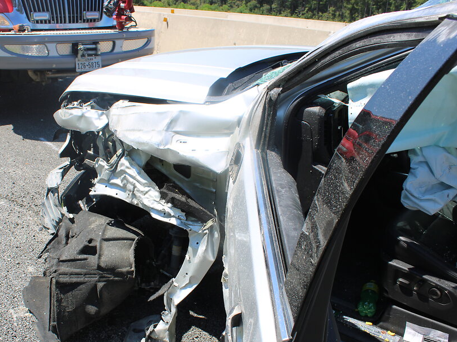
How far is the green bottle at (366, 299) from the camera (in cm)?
205.9
